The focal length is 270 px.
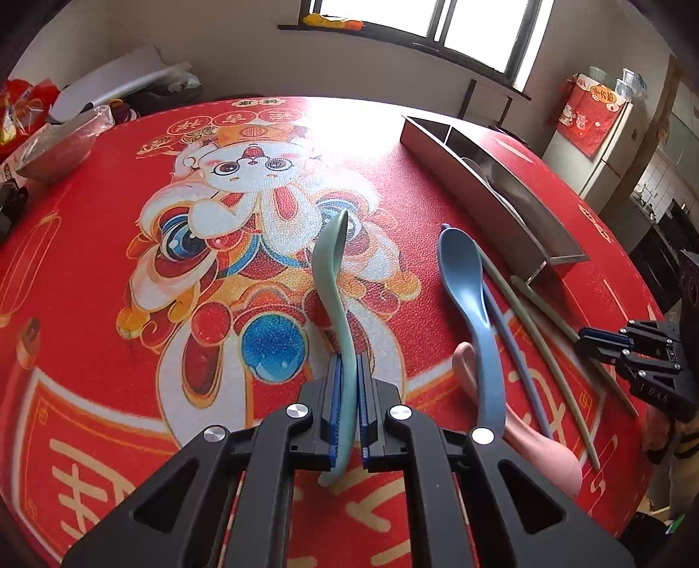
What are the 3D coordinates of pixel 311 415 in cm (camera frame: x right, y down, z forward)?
(-1.1, 3.9, 7.8)

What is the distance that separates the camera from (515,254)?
0.641 ft

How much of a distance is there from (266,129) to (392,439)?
36.7 centimetres

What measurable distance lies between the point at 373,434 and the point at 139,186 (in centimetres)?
29.1

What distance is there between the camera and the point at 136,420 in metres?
0.092

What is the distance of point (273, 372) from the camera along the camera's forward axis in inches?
4.91

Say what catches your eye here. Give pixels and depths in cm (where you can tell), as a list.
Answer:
- pink spoon (542, 450): 10.2 cm
- red tablecloth (109, 262)
- blue spoon (470, 297): 15.8 cm
- green spoon (333, 280)

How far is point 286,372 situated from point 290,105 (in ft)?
1.472

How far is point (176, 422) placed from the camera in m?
0.098

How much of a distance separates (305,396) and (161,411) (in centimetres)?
8.0

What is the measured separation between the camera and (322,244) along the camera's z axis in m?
0.142

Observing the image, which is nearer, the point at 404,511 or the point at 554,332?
the point at 404,511

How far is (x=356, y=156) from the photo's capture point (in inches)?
10.94

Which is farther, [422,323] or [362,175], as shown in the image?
[362,175]

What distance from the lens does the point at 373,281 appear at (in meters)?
0.170

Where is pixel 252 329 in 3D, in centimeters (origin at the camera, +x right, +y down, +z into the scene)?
(-5.1, 2.0, 13.7)

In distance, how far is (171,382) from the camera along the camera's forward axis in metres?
0.109

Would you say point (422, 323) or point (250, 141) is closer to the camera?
point (422, 323)
